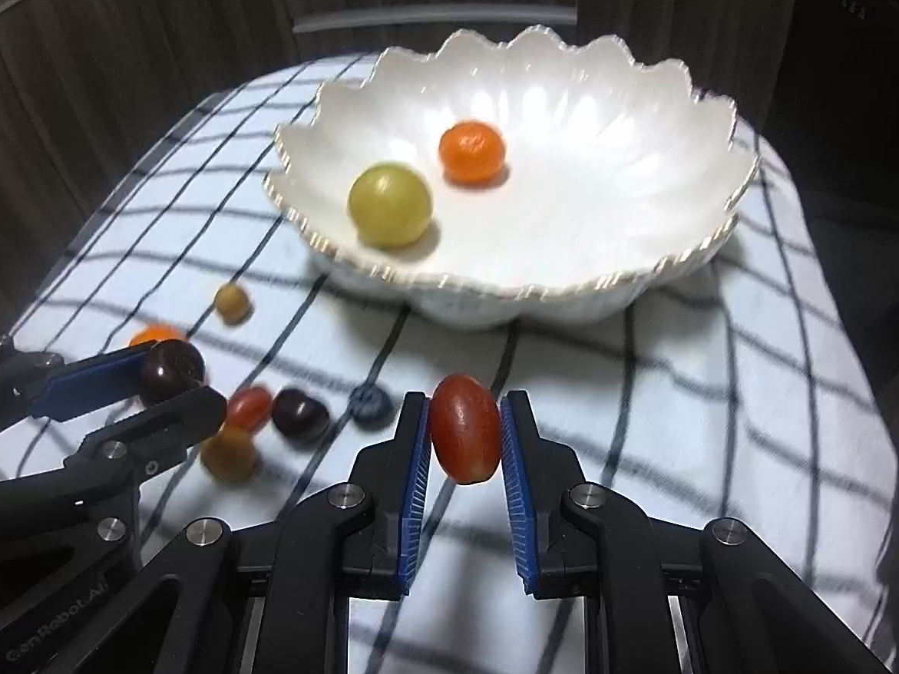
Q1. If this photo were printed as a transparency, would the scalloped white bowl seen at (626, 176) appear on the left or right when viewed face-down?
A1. Left.

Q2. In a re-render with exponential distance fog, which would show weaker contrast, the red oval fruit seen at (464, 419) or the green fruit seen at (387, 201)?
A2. The green fruit.

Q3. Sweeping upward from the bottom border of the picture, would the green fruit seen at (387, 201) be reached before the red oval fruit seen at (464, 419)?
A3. No.

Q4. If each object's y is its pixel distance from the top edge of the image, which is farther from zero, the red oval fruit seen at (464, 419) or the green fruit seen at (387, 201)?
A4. The red oval fruit.

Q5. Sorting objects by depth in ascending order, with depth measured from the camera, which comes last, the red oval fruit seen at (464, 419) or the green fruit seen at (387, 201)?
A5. The green fruit.

